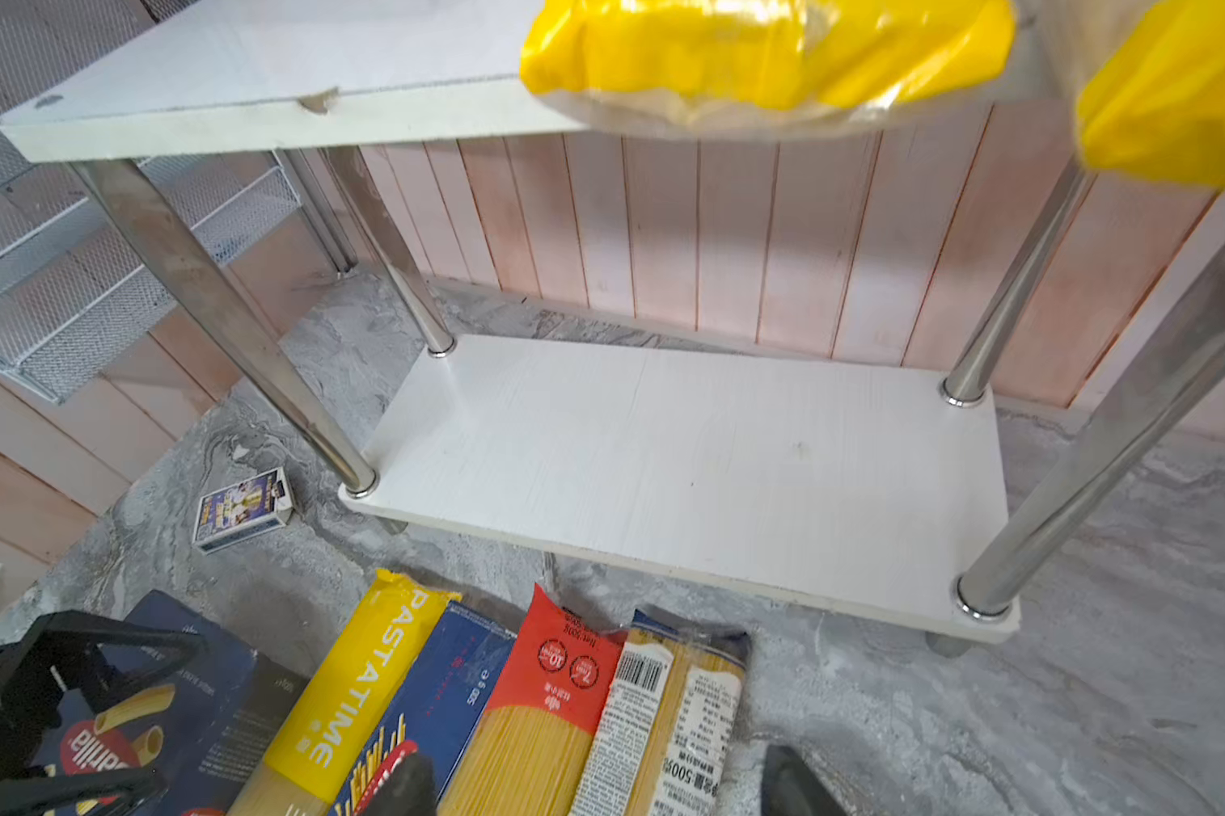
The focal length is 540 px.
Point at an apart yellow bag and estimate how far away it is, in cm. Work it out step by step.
Pixel: (640, 64)
Edge pixels: (521, 65), (1003, 65)
Size in pixels = 1003 - 521 = 482 px
Real size ≈ 8.7 cm
Distance = focal length × real size / size in pixels = 540 × 8.7 / 482 = 9.7 cm
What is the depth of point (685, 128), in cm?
11.5
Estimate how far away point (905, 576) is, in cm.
33.9
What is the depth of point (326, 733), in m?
0.385
